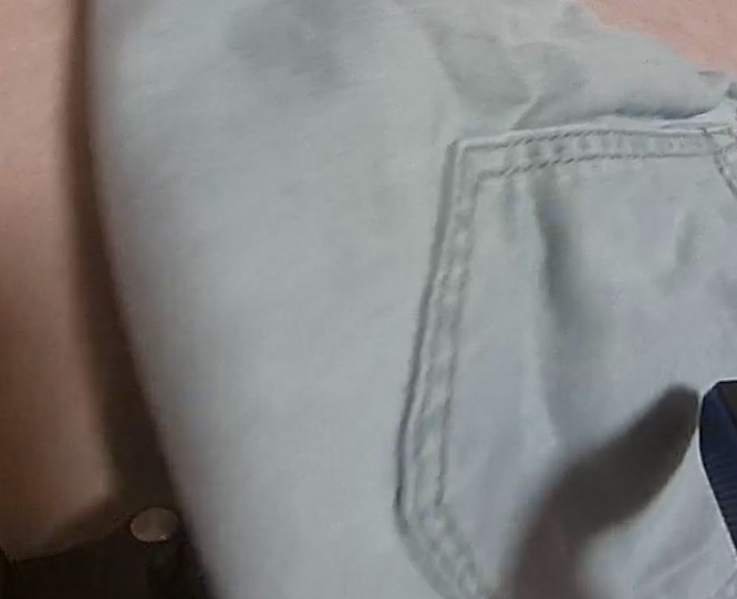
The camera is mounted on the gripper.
The camera is separated from the spot at pixel x=123, y=541 by 0.08 meters.
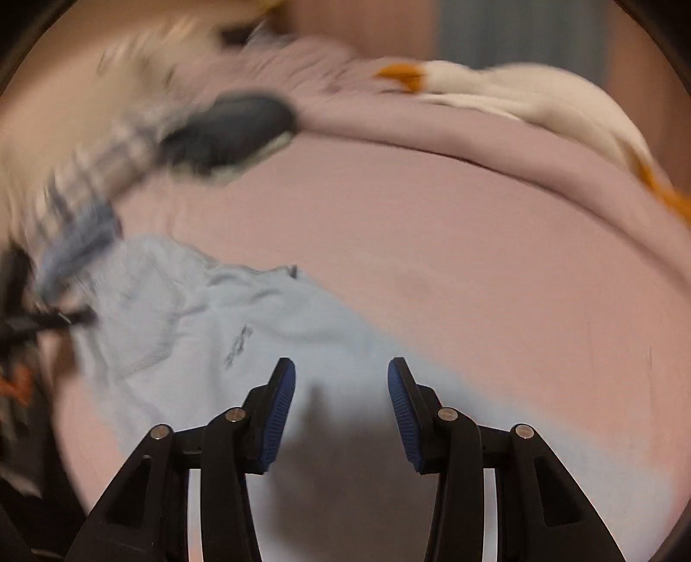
The camera is separated from the spot at pixel x=184, y=413 by 0.15 meters.
